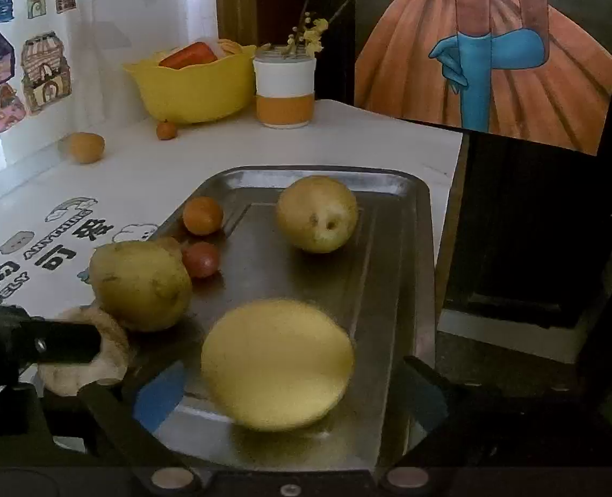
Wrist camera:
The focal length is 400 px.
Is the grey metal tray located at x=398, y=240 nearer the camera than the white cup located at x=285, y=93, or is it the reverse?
the grey metal tray
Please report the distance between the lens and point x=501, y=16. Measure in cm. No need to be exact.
64 centimeters
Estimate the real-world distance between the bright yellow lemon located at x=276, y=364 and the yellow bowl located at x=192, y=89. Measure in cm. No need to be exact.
45 centimeters
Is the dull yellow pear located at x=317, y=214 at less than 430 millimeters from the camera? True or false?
true
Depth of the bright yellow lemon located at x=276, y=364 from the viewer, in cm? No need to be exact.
13 centimeters
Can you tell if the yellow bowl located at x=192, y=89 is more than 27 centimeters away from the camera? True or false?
true
